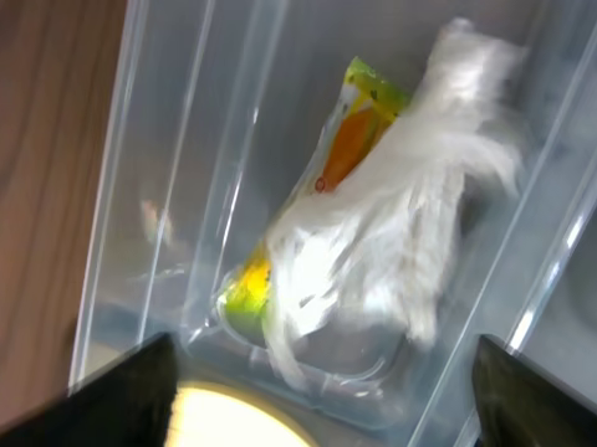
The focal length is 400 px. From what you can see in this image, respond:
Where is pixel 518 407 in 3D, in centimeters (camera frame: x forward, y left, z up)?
(6.7, -3.8, -3.2)

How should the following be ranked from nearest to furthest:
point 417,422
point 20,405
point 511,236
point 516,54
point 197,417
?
point 516,54 < point 511,236 < point 417,422 < point 197,417 < point 20,405

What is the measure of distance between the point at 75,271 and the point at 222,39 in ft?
0.58

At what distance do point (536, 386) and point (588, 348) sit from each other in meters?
0.18

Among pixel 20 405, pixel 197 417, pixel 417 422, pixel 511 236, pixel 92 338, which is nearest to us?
pixel 511 236

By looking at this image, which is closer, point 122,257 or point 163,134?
point 163,134

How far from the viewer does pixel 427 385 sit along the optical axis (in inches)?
8.81

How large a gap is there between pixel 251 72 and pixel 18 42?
0.15m

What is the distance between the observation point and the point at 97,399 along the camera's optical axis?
66 millimetres

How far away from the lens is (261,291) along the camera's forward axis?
0.20 m

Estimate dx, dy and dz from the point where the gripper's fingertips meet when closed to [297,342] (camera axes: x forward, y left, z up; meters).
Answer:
(0.139, 0.005, -0.034)

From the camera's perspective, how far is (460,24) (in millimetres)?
184

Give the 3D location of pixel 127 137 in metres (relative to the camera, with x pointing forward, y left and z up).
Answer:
(0.240, 0.099, 0.050)

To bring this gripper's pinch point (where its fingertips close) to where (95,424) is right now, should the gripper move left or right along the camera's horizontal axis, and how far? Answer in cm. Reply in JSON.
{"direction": "left", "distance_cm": 3.6}

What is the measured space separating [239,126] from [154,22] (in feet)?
0.25

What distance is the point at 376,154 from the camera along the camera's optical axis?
171 millimetres

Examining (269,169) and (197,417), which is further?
(197,417)

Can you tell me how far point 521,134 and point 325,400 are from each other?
0.590ft

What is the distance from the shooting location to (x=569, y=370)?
20.5cm

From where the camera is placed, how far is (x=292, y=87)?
0.21m

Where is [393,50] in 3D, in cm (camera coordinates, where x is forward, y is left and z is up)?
(19.4, -4.6, 8.5)

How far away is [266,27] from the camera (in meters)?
0.20

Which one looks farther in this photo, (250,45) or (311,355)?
(311,355)

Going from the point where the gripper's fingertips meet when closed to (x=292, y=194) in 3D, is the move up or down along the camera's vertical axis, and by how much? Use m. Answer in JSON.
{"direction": "up", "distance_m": 0.050}

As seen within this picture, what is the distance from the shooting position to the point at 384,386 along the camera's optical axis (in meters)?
0.23

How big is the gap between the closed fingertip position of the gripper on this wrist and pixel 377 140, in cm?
11.1

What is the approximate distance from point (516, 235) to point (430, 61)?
3.82 inches
